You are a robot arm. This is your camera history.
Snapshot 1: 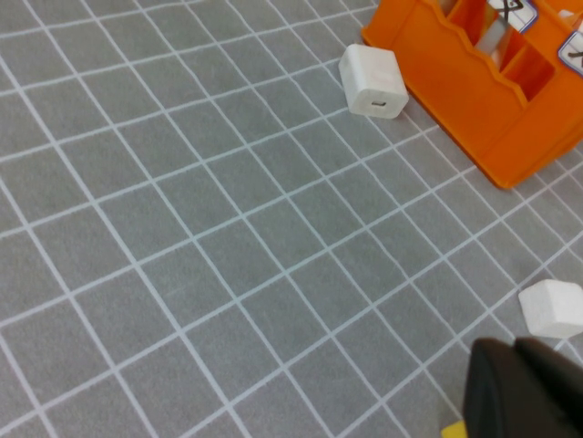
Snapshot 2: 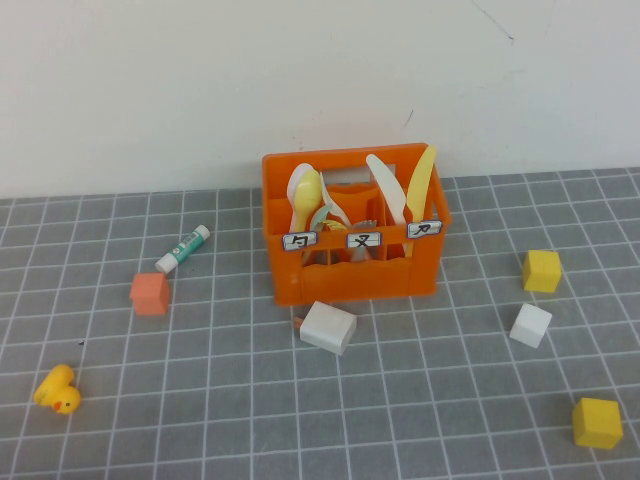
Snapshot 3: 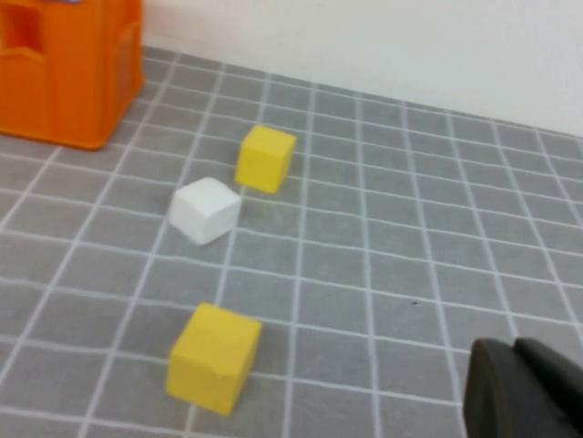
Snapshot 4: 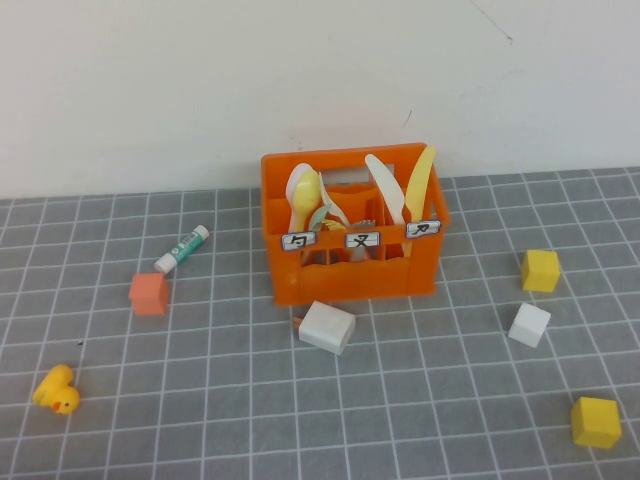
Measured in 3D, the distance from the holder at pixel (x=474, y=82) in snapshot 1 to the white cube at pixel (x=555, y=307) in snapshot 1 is 19 cm.
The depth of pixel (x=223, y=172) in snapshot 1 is 38 cm.
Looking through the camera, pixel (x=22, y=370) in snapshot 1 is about 27 cm away.
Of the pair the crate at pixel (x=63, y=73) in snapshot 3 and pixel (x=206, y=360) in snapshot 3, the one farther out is the crate at pixel (x=63, y=73) in snapshot 3.
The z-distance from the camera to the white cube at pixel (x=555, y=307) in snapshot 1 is 38 cm.
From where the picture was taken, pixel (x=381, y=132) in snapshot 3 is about 55 cm away.
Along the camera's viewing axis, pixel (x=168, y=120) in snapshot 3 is 49 cm out.
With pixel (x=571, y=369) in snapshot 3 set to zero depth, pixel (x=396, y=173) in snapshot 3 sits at 39 cm.
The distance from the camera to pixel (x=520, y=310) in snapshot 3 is 39 cm.
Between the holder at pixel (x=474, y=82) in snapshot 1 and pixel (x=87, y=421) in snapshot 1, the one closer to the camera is pixel (x=87, y=421) in snapshot 1.
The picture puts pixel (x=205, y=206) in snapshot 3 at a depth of 36 cm.
